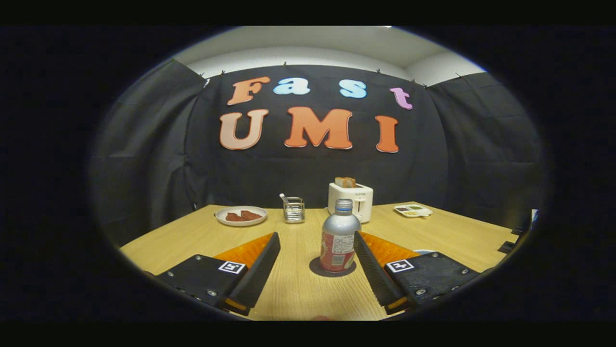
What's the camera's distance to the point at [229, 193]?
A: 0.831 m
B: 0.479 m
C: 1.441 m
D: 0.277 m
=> A
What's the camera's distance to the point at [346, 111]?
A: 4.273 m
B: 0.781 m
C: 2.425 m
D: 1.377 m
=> B
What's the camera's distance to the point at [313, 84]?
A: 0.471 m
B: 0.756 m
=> B
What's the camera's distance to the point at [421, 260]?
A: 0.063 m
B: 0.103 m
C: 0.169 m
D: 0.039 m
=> A
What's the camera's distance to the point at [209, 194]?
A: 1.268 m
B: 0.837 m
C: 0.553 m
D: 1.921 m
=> B
